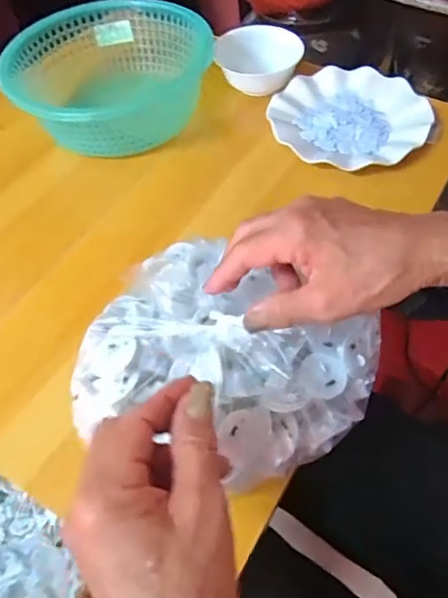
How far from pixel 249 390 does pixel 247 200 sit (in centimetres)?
31.0

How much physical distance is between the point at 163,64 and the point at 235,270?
483 mm

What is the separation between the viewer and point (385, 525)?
47.8 cm

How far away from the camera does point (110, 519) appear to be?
23.8cm

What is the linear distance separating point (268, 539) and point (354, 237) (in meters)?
0.285

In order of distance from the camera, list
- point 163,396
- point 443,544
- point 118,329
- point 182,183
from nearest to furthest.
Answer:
point 163,396
point 118,329
point 443,544
point 182,183

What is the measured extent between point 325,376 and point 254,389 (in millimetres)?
50

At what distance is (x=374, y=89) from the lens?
639 millimetres

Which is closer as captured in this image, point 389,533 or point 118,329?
point 118,329

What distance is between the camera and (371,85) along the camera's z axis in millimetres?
639

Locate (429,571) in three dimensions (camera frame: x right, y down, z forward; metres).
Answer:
(0.171, 0.222, 0.460)

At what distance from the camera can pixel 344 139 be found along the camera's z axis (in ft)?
1.984

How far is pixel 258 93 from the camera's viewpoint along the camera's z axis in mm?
669

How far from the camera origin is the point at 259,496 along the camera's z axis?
41.1cm

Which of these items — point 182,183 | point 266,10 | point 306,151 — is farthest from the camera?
point 266,10

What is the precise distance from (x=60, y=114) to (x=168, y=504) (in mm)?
438

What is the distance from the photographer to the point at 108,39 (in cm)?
70.4

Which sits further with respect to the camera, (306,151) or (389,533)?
(306,151)

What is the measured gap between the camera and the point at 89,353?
39.8cm

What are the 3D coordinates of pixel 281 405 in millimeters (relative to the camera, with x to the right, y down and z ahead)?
(38, 68, 360)

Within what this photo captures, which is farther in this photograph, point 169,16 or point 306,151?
point 169,16

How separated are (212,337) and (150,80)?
49.2cm

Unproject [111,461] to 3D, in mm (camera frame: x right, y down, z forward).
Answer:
(-50, 72, 259)
